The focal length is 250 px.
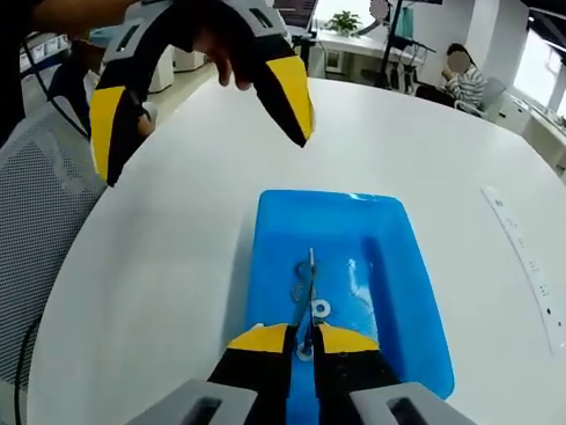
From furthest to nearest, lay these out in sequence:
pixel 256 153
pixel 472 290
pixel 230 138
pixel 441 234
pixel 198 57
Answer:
1. pixel 198 57
2. pixel 230 138
3. pixel 256 153
4. pixel 441 234
5. pixel 472 290

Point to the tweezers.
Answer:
[310, 288]

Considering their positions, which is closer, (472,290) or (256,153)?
(472,290)

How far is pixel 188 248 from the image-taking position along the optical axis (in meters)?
0.219

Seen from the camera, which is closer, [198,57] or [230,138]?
[230,138]

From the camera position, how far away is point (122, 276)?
19.0cm

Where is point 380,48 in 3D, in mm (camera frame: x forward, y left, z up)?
(1632, -796, 1427)

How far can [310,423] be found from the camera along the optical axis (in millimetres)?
118

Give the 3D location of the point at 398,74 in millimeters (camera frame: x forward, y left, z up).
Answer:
(1759, -1005, 1249)

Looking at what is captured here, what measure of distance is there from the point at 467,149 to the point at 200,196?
0.516 m

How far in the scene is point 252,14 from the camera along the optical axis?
0.113 m

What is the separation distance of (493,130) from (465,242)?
2.135ft

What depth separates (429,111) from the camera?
0.535m

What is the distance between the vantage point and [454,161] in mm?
359

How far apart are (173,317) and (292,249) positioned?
0.121 m

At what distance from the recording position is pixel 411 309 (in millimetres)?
150

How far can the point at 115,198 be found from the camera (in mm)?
262

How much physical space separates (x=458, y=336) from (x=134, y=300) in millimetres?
289
